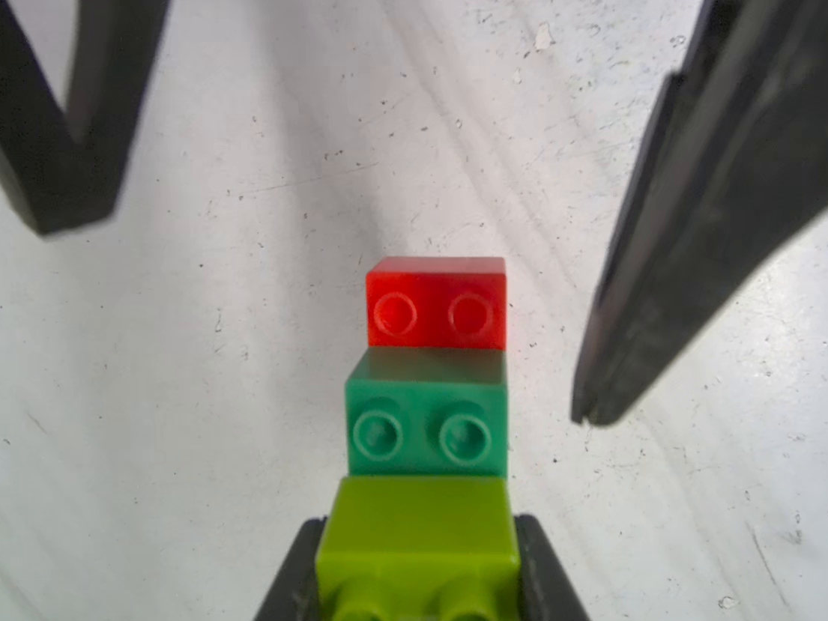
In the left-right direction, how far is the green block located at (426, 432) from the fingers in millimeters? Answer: 1 to the right
